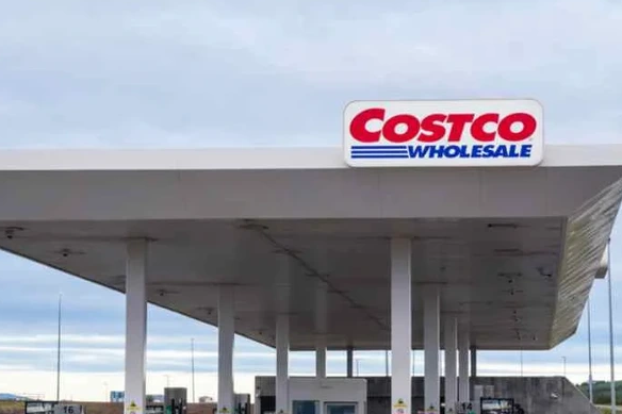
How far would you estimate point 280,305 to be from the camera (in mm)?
35796

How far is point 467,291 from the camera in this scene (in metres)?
31.0

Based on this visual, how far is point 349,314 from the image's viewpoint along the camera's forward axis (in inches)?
1532

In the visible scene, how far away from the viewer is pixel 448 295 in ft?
105

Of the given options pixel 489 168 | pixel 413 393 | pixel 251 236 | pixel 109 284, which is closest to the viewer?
pixel 489 168

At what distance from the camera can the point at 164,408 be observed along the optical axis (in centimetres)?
2751

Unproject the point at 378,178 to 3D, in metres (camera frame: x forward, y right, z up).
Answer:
(18.60, 0.93, 0.39)

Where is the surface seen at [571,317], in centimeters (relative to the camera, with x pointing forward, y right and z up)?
(4251, 818, -348)

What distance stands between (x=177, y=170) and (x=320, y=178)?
1.96m

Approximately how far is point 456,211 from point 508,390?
25806 millimetres

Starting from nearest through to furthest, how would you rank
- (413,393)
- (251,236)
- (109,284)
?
(251,236), (109,284), (413,393)

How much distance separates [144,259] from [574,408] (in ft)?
79.1

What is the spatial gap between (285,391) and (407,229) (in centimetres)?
1293

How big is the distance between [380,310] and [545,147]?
20084 mm

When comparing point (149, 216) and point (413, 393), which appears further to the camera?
point (413, 393)

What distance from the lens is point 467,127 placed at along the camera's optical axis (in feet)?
59.3

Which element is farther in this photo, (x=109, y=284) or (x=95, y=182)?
(x=109, y=284)

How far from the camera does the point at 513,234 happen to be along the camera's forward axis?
21.2 m

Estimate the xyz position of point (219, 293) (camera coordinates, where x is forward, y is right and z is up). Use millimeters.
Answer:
(30296, -2030, -1925)

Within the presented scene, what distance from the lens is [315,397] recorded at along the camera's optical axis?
31.9 metres

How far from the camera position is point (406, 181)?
736 inches

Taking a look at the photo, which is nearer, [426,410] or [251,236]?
[251,236]

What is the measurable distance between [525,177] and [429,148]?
136 centimetres
